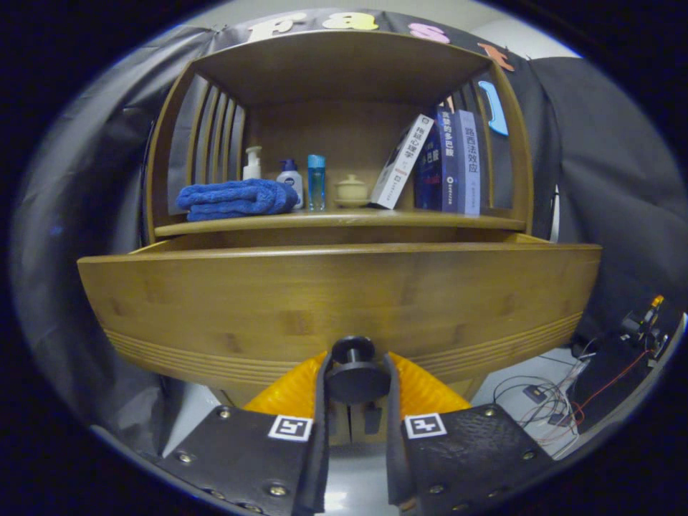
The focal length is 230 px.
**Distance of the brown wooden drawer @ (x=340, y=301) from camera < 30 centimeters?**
yes

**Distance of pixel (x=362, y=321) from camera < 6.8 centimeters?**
no

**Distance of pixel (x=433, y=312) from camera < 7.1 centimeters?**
no

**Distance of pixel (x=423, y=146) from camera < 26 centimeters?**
no

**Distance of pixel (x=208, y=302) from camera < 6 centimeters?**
no

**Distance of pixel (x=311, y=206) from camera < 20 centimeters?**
no

